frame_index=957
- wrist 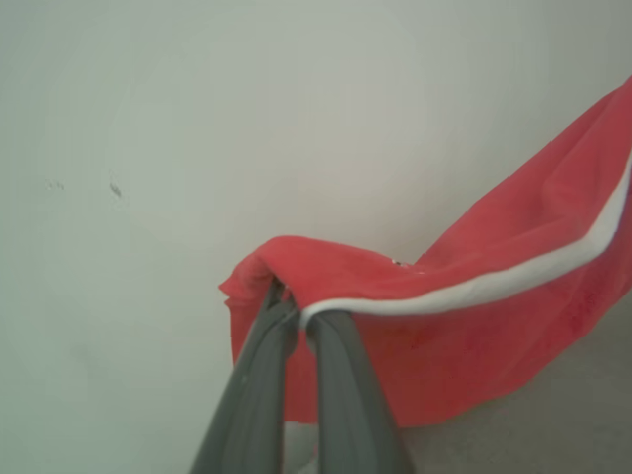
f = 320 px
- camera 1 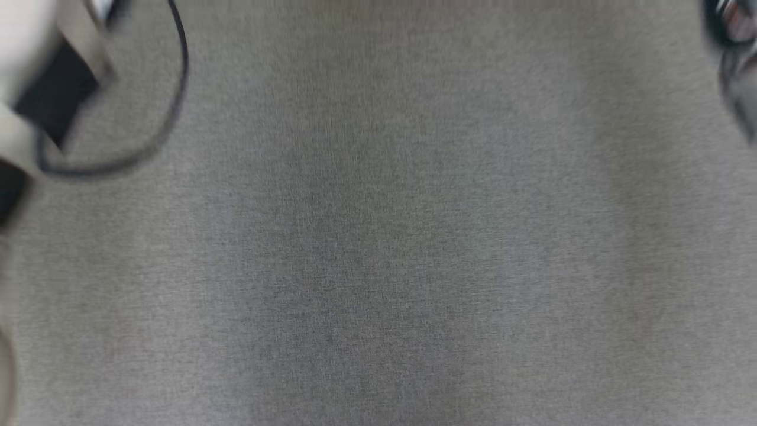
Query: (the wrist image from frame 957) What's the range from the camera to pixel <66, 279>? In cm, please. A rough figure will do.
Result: 22 centimeters from the camera.
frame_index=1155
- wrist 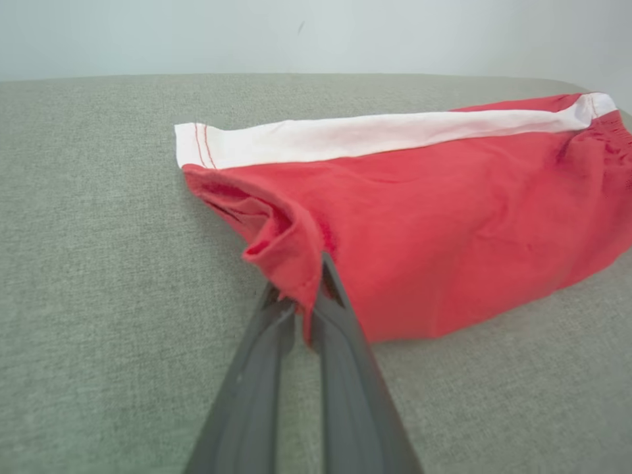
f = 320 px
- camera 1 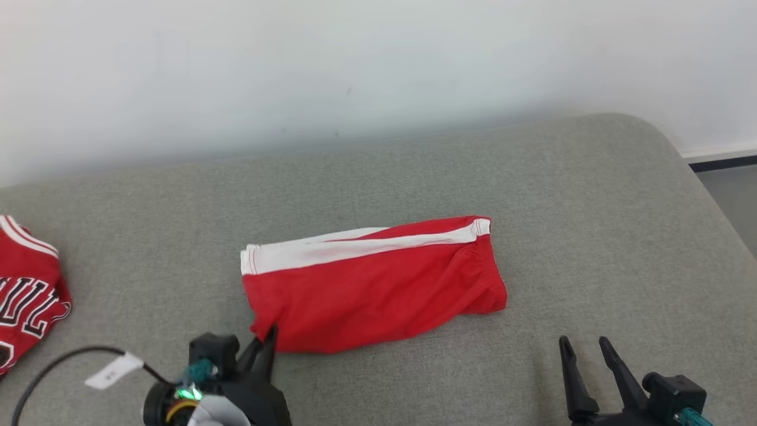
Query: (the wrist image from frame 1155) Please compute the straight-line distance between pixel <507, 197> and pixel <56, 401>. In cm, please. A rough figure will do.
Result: About 24 centimeters.
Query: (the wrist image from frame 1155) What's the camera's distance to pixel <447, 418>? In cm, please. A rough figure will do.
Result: 13 centimeters or so.
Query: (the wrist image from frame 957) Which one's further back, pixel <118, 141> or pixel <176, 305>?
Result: The farther one is pixel <176, 305>.
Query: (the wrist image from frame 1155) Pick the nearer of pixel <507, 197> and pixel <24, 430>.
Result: It looks like pixel <24, 430> is nearer.
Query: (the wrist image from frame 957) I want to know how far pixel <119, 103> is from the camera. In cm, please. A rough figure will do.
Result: Estimated at 21 centimeters.
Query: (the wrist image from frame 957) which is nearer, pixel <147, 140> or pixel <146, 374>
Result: Pixel <147, 140> is closest.
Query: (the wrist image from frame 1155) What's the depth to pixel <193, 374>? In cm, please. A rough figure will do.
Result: Depth: 12 centimeters.
